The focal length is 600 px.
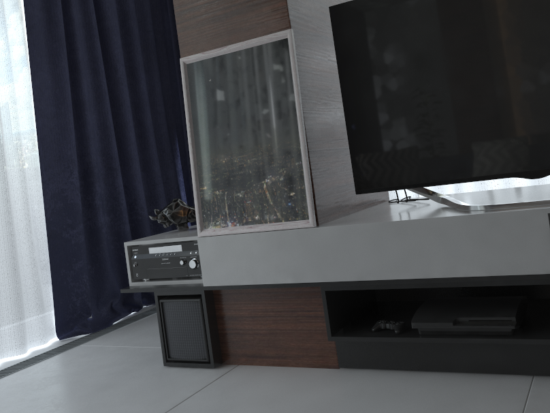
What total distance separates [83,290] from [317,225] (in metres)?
1.72

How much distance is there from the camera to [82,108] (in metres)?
3.41

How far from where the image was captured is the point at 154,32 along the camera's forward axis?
407 centimetres

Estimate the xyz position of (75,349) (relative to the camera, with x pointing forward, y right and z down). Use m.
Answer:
(2.98, -0.96, 0.68)

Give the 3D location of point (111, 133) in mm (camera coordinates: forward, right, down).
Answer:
(3542, -967, -434)

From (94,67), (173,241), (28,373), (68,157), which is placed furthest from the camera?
(94,67)

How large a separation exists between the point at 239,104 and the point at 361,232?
66 centimetres

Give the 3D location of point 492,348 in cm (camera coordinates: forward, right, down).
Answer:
(190, 67, 43)

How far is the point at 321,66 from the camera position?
230 cm

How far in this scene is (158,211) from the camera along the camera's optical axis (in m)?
2.74

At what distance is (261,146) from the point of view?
218 centimetres

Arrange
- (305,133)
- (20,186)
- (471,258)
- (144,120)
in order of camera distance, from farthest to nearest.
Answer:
(144,120)
(20,186)
(305,133)
(471,258)

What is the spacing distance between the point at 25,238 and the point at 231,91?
151 cm

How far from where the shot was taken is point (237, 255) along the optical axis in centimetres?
225

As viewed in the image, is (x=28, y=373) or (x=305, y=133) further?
(x=28, y=373)

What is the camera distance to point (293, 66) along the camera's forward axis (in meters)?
2.08

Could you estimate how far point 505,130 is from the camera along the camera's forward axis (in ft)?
6.35

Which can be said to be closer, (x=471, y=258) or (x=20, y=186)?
(x=471, y=258)

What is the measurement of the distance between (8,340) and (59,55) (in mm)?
1504

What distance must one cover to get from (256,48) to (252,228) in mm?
661

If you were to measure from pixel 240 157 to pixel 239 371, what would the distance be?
31.1 inches

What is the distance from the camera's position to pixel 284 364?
2272 millimetres

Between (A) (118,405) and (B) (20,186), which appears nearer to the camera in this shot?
(A) (118,405)
